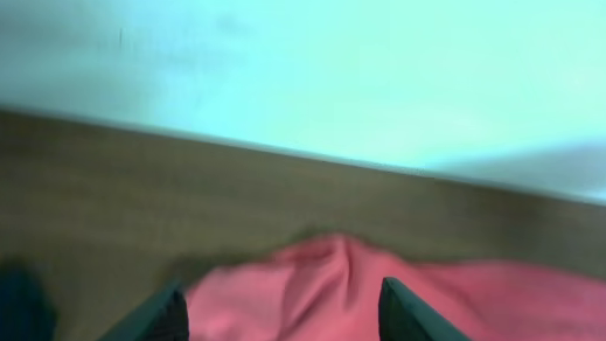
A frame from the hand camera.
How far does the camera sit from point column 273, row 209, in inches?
~16.8 inches.
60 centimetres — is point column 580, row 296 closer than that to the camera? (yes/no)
Yes.
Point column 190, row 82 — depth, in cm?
~39.2 centimetres.
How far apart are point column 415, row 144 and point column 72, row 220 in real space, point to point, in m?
~0.385 metres.
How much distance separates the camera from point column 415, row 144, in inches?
~17.7 inches.
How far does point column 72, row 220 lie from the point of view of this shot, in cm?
~38.3 centimetres.
